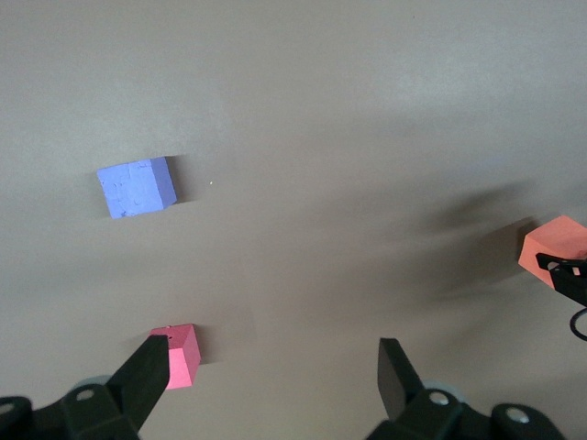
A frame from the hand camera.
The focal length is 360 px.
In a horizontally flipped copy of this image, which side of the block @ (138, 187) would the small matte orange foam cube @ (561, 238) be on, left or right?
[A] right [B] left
B
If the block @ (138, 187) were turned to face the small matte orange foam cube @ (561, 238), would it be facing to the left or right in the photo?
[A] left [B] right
B
